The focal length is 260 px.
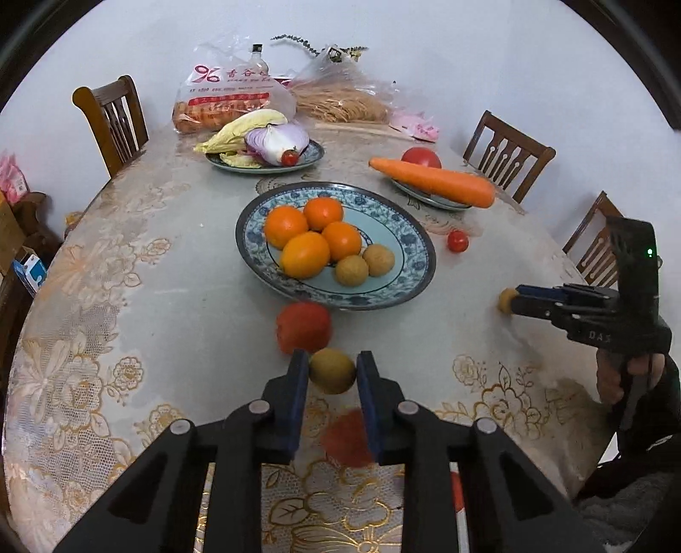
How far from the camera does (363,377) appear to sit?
0.099m

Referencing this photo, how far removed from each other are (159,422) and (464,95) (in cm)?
169.9

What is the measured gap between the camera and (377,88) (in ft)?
1.831

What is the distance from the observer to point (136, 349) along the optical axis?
13.8 centimetres

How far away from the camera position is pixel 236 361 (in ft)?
0.492

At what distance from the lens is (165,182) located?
27.8 cm

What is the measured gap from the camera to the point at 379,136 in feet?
1.799

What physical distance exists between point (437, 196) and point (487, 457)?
13.53 inches

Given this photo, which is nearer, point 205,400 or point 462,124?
point 205,400

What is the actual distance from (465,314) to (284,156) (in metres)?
0.265

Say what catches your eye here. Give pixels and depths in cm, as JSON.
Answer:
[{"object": "red fruit", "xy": [302, 327], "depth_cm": 14.2}, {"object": "blue patterned plate", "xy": [408, 238], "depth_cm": 24.5}, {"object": "small brown round fruit", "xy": [331, 371], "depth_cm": 10.8}]

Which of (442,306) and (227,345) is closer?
(227,345)

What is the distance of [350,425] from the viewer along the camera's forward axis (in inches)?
5.32

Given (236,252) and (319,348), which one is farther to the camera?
(236,252)

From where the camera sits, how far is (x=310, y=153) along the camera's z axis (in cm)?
36.3

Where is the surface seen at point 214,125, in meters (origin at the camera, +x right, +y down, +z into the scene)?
(-0.234, -0.336, 0.415)

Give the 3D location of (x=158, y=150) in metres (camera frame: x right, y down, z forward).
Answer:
(-0.316, -0.260, 0.356)
